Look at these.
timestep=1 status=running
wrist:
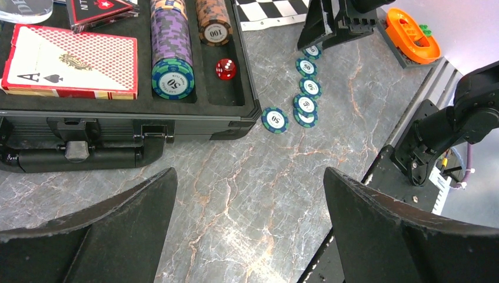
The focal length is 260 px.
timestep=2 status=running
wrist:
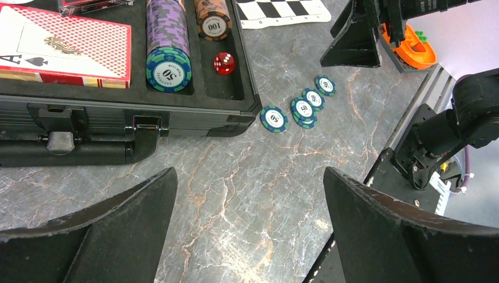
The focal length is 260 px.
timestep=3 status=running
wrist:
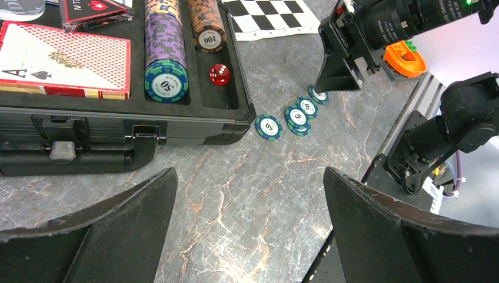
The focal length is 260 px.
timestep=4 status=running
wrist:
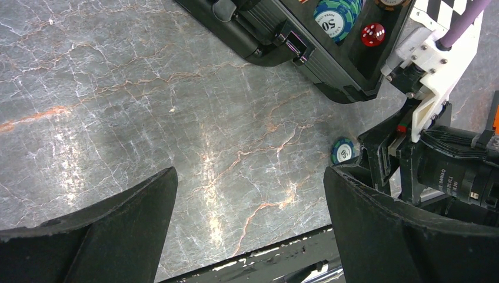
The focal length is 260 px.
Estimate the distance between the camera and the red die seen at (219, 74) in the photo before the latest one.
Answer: 28.6 cm
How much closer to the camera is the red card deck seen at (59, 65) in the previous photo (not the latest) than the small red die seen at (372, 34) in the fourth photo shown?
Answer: 6.9 cm
